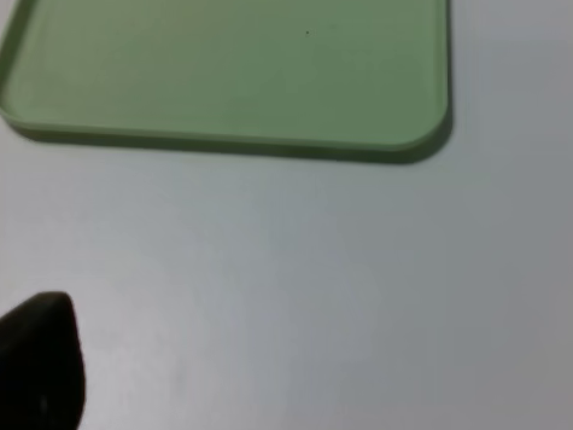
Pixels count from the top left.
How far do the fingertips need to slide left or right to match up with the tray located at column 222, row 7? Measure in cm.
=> left by 7.4 cm
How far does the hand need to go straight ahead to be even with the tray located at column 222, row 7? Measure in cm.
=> about 34.0 cm
